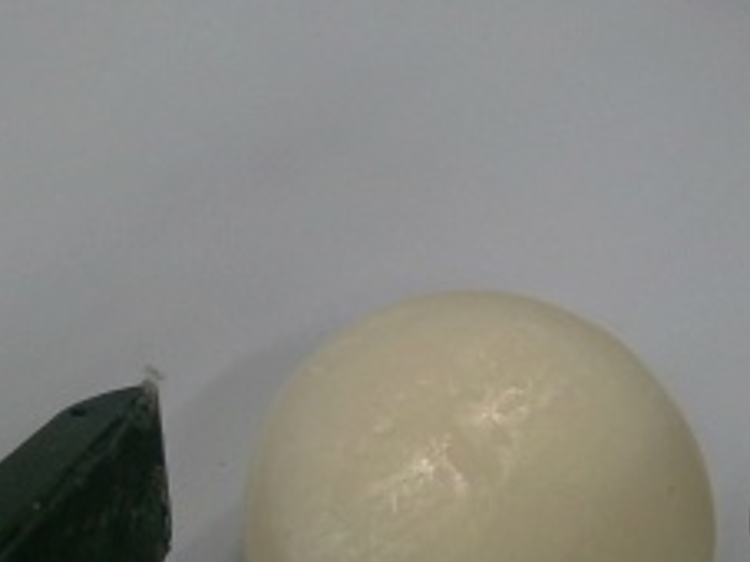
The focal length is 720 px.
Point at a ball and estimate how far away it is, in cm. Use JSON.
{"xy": [480, 497], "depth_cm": 9.4}
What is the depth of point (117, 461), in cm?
8.2
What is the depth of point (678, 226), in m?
0.16
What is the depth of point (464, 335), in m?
0.10
